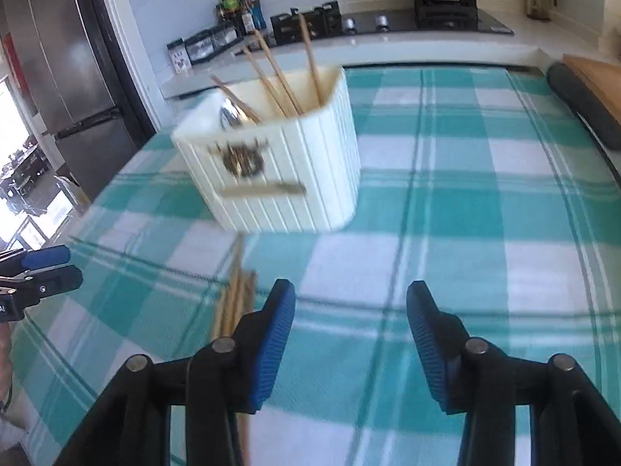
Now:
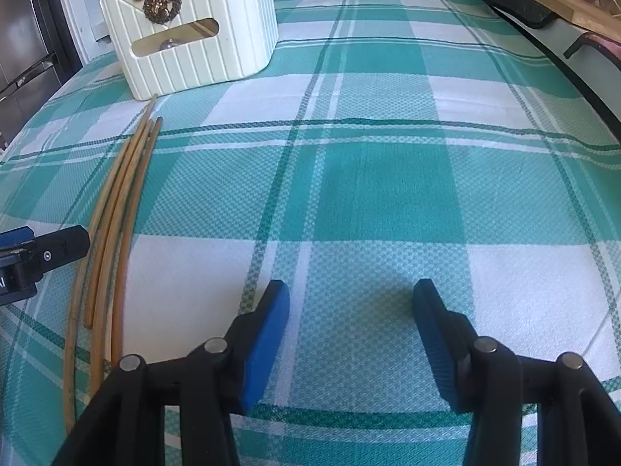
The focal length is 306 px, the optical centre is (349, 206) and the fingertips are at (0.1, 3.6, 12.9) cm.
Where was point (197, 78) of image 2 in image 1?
[285, 226]
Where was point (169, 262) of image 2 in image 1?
[287, 432]
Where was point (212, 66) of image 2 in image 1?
[300, 219]
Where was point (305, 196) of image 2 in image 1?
[393, 392]
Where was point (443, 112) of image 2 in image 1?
[512, 300]
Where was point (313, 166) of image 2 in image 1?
[400, 363]
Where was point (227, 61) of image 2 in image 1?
[315, 218]
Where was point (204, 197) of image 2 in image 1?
[310, 379]
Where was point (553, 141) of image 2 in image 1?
[601, 324]
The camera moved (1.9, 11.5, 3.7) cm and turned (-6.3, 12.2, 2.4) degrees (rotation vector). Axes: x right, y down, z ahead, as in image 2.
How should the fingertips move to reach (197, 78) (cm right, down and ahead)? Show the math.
In image 1: (285, 226)
Lens distortion: too large to triangulate
Estimated depth ≈ 24.8 cm
Right of the camera ≈ -14.6 cm
Down from the camera ≈ -12.2 cm
From the fingertips = (right, down, depth) − fingertips = (-14.6, -12.2, 24.8) − (0.1, 3.6, 12.9) = (-14.7, -15.8, 11.9) cm
If I closed now, would that point be between the fingertips? no
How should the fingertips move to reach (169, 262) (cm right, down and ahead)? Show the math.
In image 1: (287, 432)
Lens distortion: too large to triangulate
Estimated depth ≈ 13.7 cm
Right of the camera ≈ -9.3 cm
Down from the camera ≈ 2.9 cm
From the fingertips = (right, down, depth) − fingertips = (-9.3, 2.9, 13.7) − (0.1, 3.6, 12.9) = (-9.4, -0.7, 0.8) cm
If I closed now, would that point be between the fingertips? no
